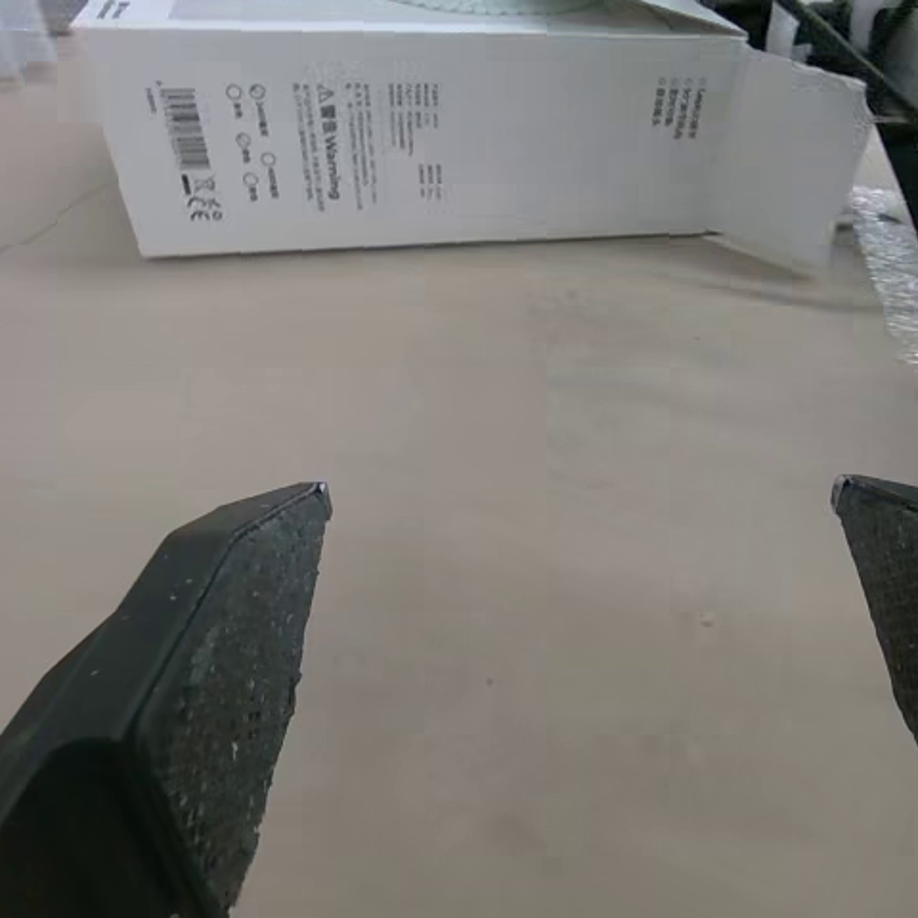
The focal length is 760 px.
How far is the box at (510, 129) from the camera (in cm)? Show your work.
Actual size ≈ 29.1 cm
Opposite edges: (103, 120), (864, 138)
Size in the image = √((864 - 103)² + (138 - 120)²) = 761 px
Depth = focal length × actual size / size in the image = 760 × 29.1 / 761 = 29.1 cm
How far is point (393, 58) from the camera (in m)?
0.27
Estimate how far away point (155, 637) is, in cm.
6.1
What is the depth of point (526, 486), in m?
0.23
